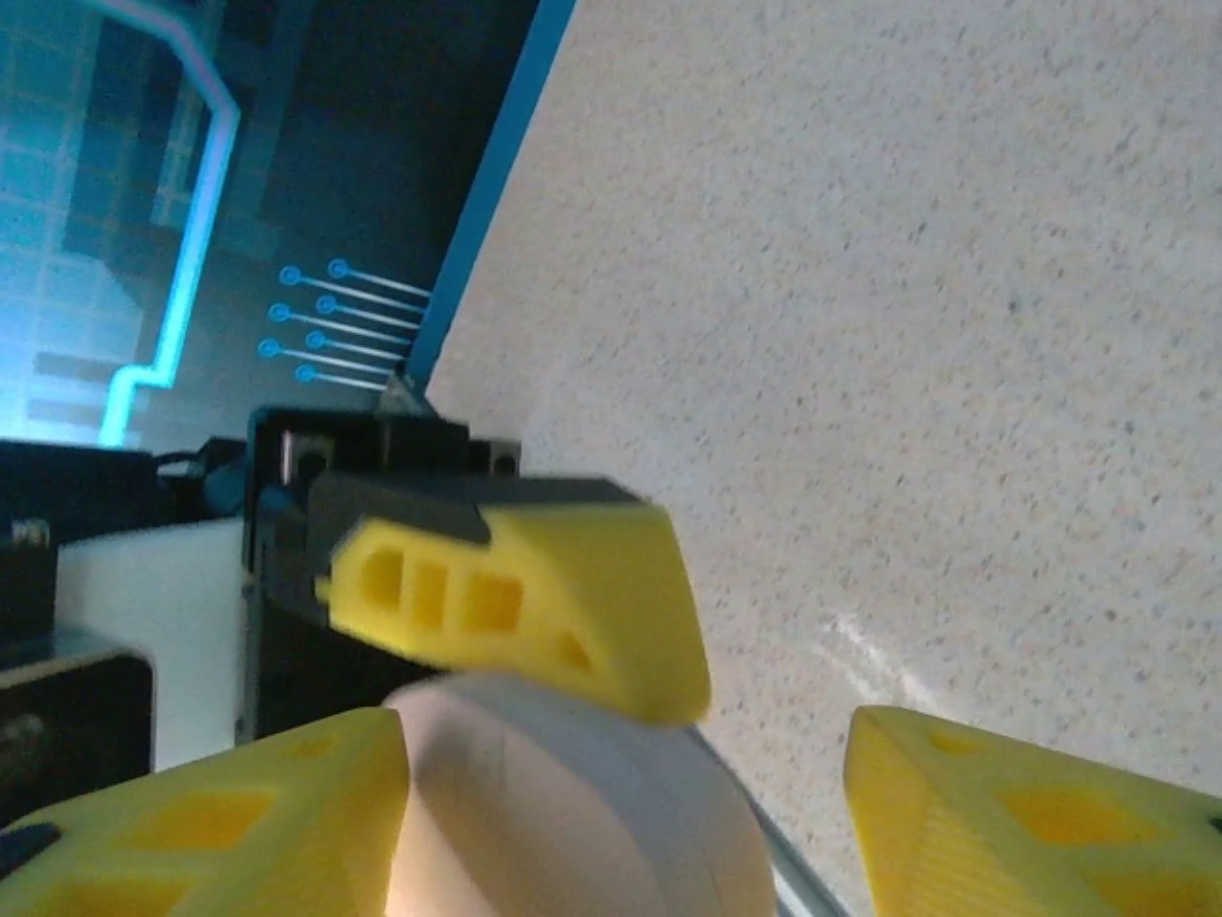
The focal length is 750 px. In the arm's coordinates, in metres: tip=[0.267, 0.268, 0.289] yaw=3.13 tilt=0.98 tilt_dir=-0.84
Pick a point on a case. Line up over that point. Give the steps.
Case: pixel (573, 803)
Where the gripper would land: (624, 743)
Error right in the image ≈ 0.002 m
Error up in the image ≈ -0.004 m
Image right, in the arm's axes = (cos(yaw), sin(yaw)) = (cos(3.13), sin(3.13)) = (-1.000, 0.012)
Image up, in the arm's axes = (-sin(yaw), cos(yaw)) = (-0.012, -1.000)
Move = error right × image right + error up × image up = 0.002 × (-1.000, 0.012) + (-0.004) × (-0.012, -1.000) = (-0.002, 0.004) m
Goal = tip + move = (0.267, 0.268) + (-0.002, 0.004) = (0.265, 0.272) m
Distance to move = √((-0.002)² + 0.004²) = 0.004 m
Lined up already (within 0.02 m)? 0.004 < 0.02, so yes
